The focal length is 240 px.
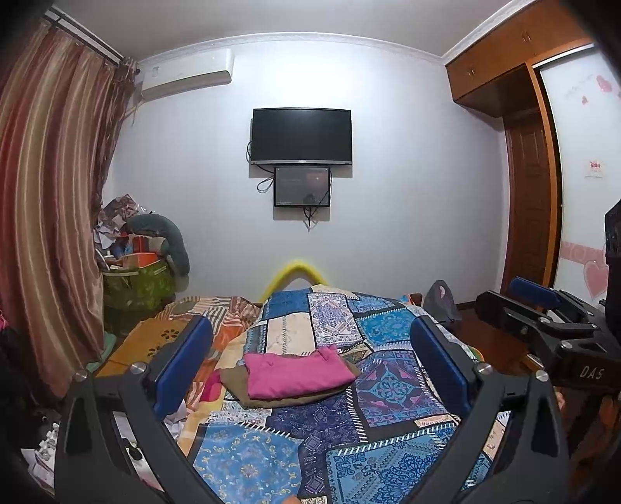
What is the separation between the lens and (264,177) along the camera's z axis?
5.401 feet

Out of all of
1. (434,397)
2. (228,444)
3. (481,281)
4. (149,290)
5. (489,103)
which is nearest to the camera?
(228,444)

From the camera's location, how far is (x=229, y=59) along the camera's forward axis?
1346 millimetres

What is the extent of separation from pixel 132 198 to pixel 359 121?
195.2 centimetres

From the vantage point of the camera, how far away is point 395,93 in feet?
5.23

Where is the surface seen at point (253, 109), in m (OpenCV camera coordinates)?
(-0.424, -1.024, 1.489)

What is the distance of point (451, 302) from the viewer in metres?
1.67

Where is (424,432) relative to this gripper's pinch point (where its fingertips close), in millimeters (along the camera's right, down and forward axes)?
(200, 290, 166)

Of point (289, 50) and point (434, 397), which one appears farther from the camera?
point (289, 50)

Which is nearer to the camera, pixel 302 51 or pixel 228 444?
pixel 228 444

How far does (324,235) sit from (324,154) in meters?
0.59

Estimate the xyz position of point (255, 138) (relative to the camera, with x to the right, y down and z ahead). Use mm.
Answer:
(-396, -783, 1524)

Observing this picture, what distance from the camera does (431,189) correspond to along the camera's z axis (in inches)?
69.25

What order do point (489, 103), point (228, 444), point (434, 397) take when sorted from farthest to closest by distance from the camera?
point (489, 103)
point (434, 397)
point (228, 444)

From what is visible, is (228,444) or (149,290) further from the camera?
(149,290)

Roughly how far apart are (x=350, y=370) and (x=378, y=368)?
71 mm

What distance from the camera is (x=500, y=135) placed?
5.666ft

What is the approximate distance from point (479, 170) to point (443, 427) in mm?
2277

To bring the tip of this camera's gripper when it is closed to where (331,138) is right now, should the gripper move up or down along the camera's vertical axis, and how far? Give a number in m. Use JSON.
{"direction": "up", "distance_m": 0.826}

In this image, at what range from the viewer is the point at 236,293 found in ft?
5.79

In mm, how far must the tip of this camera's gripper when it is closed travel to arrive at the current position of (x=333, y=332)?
732

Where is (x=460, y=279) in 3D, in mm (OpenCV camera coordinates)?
(1415, 279, 1939)

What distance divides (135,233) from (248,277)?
3.133ft

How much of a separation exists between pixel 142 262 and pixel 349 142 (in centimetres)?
165.8

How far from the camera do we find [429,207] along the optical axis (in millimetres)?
1785

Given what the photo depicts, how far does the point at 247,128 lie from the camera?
156.8 cm

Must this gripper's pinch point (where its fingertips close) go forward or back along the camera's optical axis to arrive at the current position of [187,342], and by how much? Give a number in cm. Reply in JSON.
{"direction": "back", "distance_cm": 3.1}
